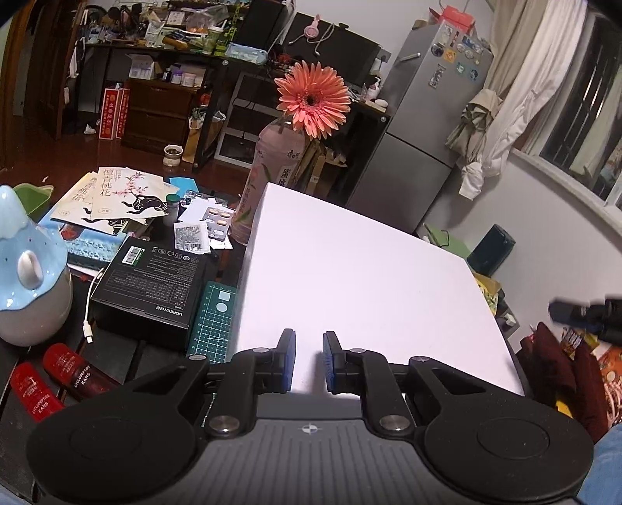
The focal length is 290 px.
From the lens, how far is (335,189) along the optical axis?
1865mm

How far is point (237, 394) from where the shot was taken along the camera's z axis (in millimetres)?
72

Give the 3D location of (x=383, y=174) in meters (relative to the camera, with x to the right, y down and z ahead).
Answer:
(0.427, -0.569, 1.598)

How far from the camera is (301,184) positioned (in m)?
1.72

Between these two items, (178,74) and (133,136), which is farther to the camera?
(133,136)

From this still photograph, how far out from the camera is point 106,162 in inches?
52.27

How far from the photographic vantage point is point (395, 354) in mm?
189

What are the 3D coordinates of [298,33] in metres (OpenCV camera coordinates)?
(-0.076, -1.502, 1.371)

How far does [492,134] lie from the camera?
114.3 cm

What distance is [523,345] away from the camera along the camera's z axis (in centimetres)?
60.5

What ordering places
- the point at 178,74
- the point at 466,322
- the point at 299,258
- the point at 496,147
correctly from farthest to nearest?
the point at 178,74
the point at 496,147
the point at 466,322
the point at 299,258

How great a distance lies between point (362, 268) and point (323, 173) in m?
1.71

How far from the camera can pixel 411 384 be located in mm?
88

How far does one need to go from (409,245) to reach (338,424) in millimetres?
283

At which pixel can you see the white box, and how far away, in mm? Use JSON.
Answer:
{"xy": [361, 279], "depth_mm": 233}

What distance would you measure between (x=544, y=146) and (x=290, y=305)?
1.77 meters

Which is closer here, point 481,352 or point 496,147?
point 481,352

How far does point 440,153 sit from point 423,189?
0.26 meters
